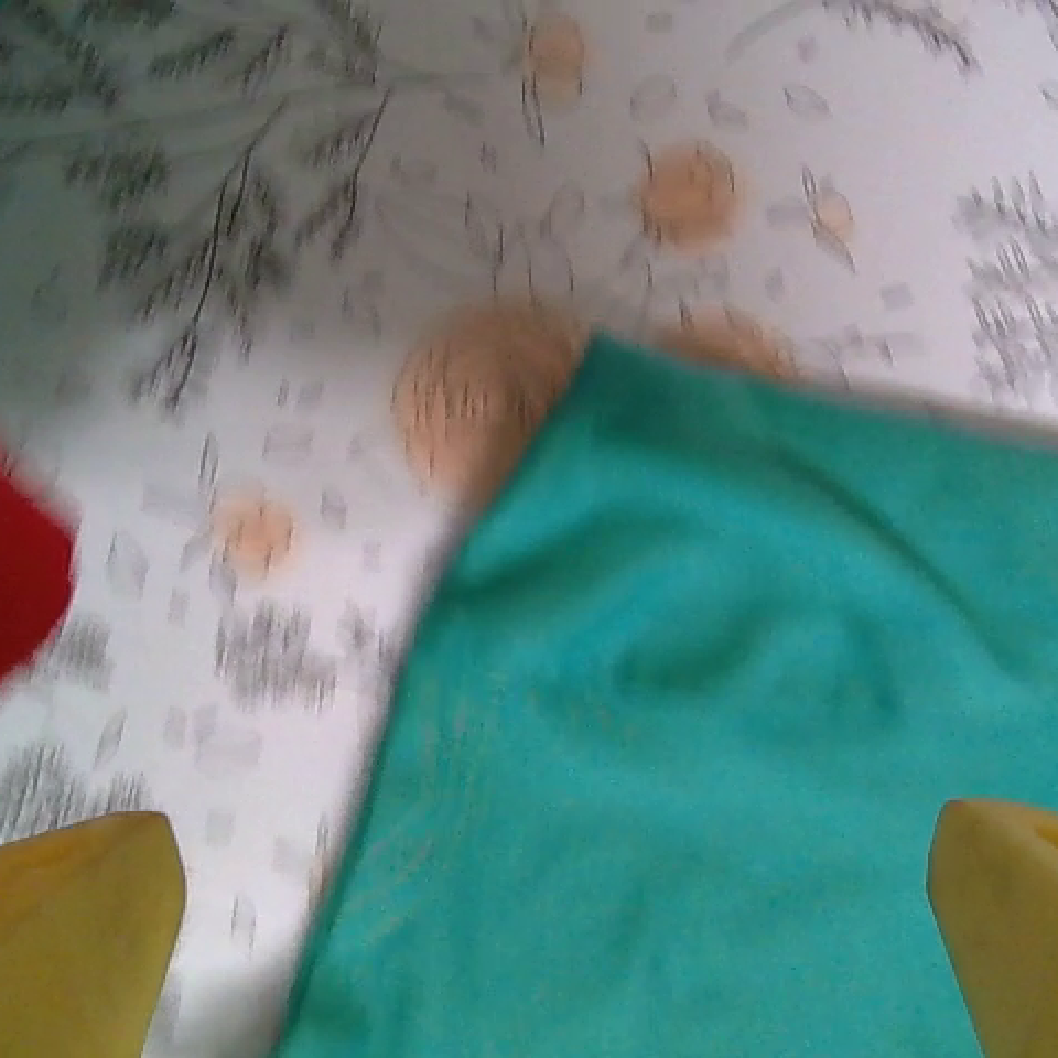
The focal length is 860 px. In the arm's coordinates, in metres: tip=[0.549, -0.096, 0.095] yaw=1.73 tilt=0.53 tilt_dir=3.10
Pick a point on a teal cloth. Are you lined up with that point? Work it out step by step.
Teal cloth: pixel (754, 622)
Going straight down, the gripper lands at: (509, 739)
Error right in the picture ≈ 0.047 m
Error up in the picture ≈ 0.022 m
Picture right, in the arm's axes = (cos(yaw), sin(yaw)) = (cos(1.73), sin(1.73)) = (-0.159, 0.987)
Picture up, in the arm's axes = (-sin(yaw), cos(yaw)) = (-0.987, -0.159)
Move = error right × picture right + error up × picture up = 0.047 × (-0.159, 0.987) + 0.022 × (-0.987, -0.159) = (-0.029, 0.043) m
New position = tip + move = (0.549, -0.096) + (-0.029, 0.043) = (0.520, -0.053) m
Distance to move = √((-0.029)² + 0.043²) = 0.052 m
Lined up (within 0.02 m)? 0.052 ≥ 0.02, so no
